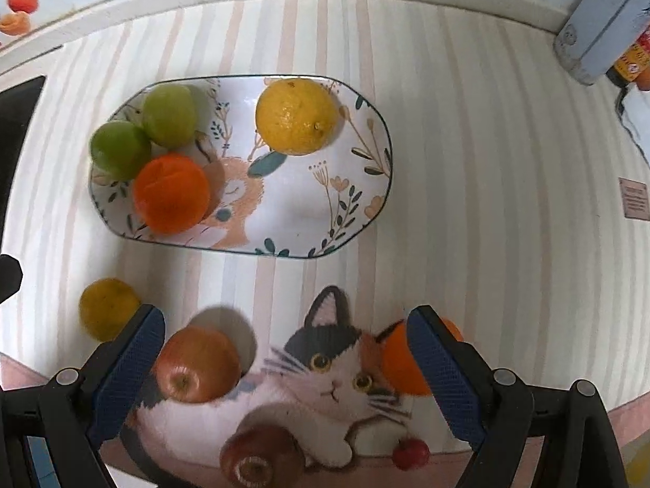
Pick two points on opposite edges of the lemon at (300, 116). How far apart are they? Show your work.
Real size ≈ 5.9 cm
Endpoints: (300, 77), (300, 156)
Size in the image = 156 − 77 = 79 px
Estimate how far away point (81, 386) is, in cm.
6.4
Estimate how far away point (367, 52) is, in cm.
29.8
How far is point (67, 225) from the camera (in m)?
0.307
